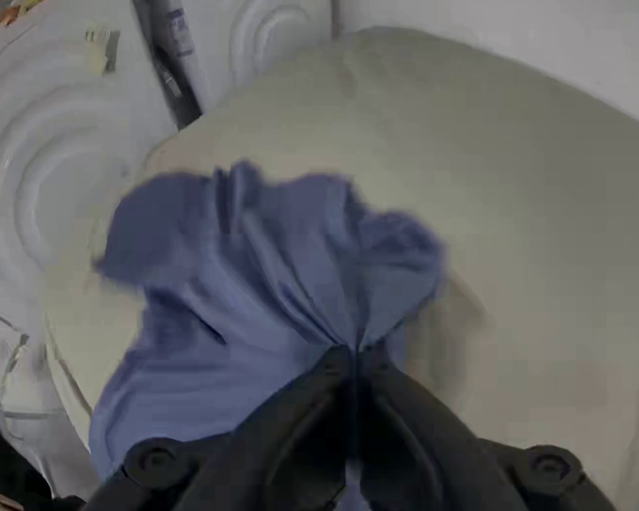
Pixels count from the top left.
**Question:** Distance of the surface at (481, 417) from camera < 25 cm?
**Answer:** yep

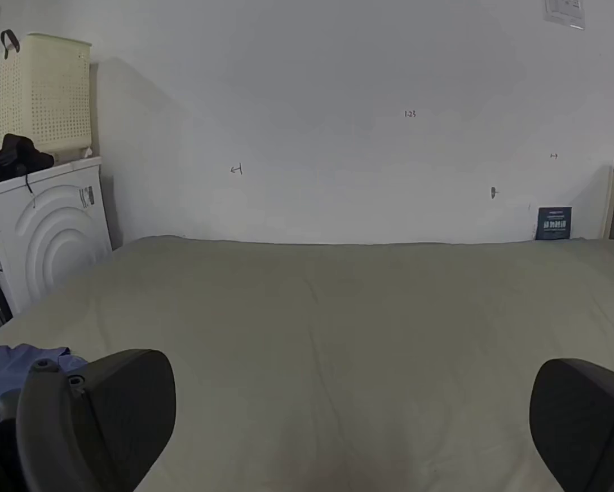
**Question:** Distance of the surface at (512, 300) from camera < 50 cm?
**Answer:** nope

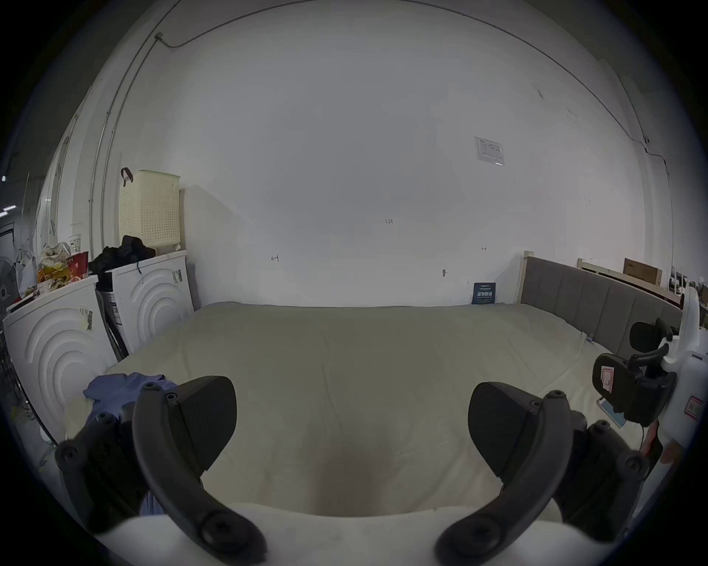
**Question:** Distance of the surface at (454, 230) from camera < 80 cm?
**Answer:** nope

